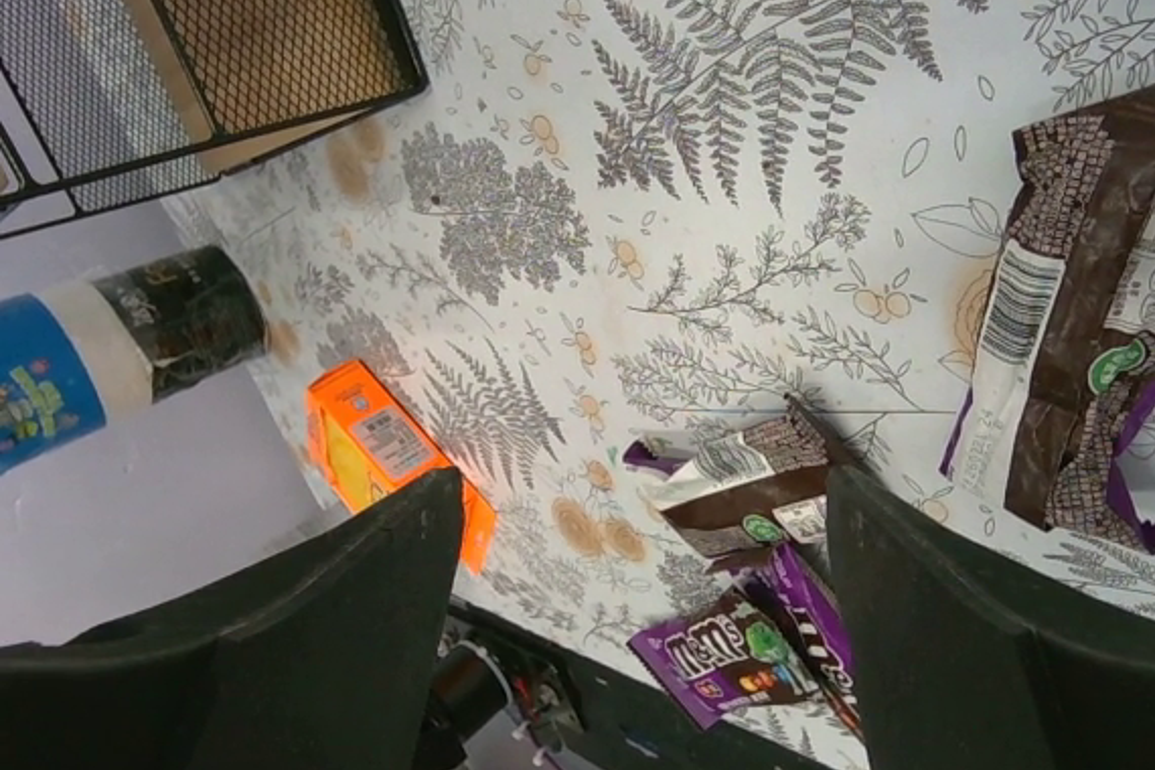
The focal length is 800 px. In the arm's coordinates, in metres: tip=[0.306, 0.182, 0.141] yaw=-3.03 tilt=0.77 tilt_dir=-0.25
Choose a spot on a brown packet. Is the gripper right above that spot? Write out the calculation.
Brown packet: pixel (1149, 191)
Going straight down, the gripper lands at: (947, 256)
Error right in the picture ≈ 0.047 m
Error up in the picture ≈ 0.039 m
Picture right, in the arm's axes = (cos(yaw), sin(yaw)) = (cos(-3.03), sin(-3.03)) = (-0.994, -0.111)
Picture up, in the arm's axes = (-sin(yaw), cos(yaw)) = (0.111, -0.994)
Move = error right * picture right + error up * picture up = 0.047 * (-0.994, -0.111) + 0.039 * (0.111, -0.994) = (-0.042, -0.044) m
Target = tip + move = (0.306, 0.182) + (-0.042, -0.044) = (0.264, 0.138) m
Distance to move = sqrt((-0.042)^2 + (-0.044)^2) = 0.061 m
Lined up (within 0.02 m)? 0.061 >= 0.02, so no
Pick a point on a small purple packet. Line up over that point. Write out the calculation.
Small purple packet: pixel (722, 657)
Going straight down, the gripper lands at: (947, 256)
Error right in the picture ≈ -0.051 m
Error up in the picture ≈ -0.217 m
Picture right, in the arm's axes = (cos(yaw), sin(yaw)) = (cos(-3.03), sin(-3.03)) = (-0.994, -0.111)
Picture up, in the arm's axes = (-sin(yaw), cos(yaw)) = (0.111, -0.994)
Move = error right * picture right + error up * picture up = -0.051 * (-0.994, -0.111) + (-0.217) * (0.111, -0.994) = (0.027, 0.221) m
Target = tip + move = (0.306, 0.182) + (0.027, 0.221) = (0.333, 0.403) m
Distance to move = sqrt(0.027^2 + 0.221^2) = 0.223 m
Lined up to begin with (within 0.02 m)? 0.223 >= 0.02, so no
